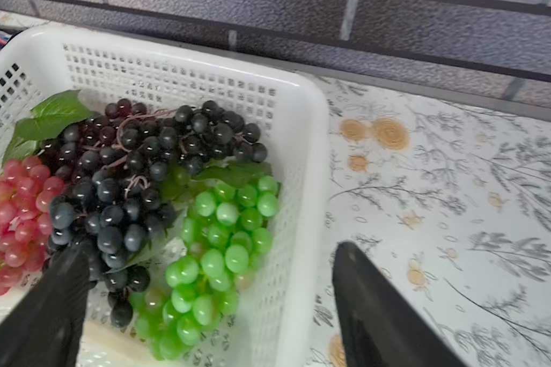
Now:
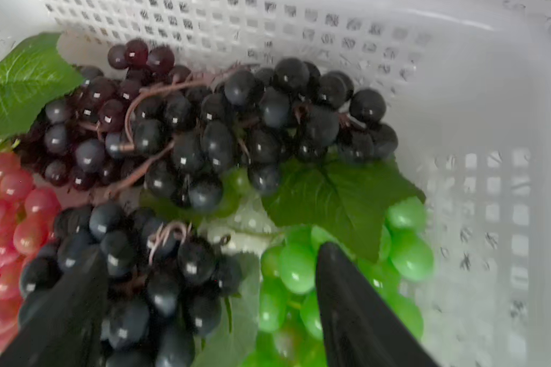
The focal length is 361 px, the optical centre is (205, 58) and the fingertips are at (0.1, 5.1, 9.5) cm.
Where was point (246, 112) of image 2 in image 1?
[185, 129]
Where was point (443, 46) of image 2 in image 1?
[281, 96]
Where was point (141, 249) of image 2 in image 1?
[121, 190]
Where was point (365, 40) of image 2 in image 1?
[247, 94]
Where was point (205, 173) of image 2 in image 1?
[160, 158]
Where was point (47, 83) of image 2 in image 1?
[69, 115]
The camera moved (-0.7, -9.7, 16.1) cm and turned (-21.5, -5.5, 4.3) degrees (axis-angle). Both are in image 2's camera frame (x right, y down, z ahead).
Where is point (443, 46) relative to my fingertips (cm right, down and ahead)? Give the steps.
Same point in image 1: (281, 96)
Lens distortion: small
With the camera's turn undone = (281, 96) rotated by (21.5, 5.5, -4.3) degrees = (319, -51)
Shift in x = 319 - 443 = -124 px
Pixels from centre = 319 - 205 = 114 px
Depth = (focal length × move right - pixels from centre × move ahead) / shift = (361 × (-0.7) - 114 × 16.1) / (-124) = (-252.7 - 1835.4) / (-124) = -2088.1 / (-124) = 16.8 cm
Right of the camera = (x - centre x) × depth / focal length = (443 - 205) × 16.8 / 361 = 11.1 cm
Down from the camera = (y - centre y) × depth / focal length = (46 - 58) × 16.8 / 361 = -0.6 cm
Offset = (right, down, depth) - fingertips = (11.1, -0.6, 16.8) - (0.1, 5.1, 9.5) = (11.0, -5.7, 7.3) cm
Between the fingers? no
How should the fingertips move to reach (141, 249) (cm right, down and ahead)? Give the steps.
Same point in image 1: (121, 190)
Lens distortion: small
With the camera's turn undone = (121, 190) rotated by (21.5, 5.5, -4.3) degrees = (166, 52)
Shift in y = 52 - 249 = -197 px
Pixels from centre = 52 - 58 = -6 px
Depth = (focal length × move down - pixels from centre × move ahead) / shift = (361 × (-9.7) - (-6) × 16.1) / (-197) = (-3501.7 - (-96.6)) / (-197) = -3405.1 / (-197) = 17.3 cm
Right of the camera ≈ -3.1 cm
Down from the camera ≈ 8.5 cm
Offset = (right, down, depth) - fingertips = (-3.1, 8.5, 17.3) - (0.1, 5.1, 9.5) = (-3.2, 3.4, 7.8) cm
Between the fingers? no
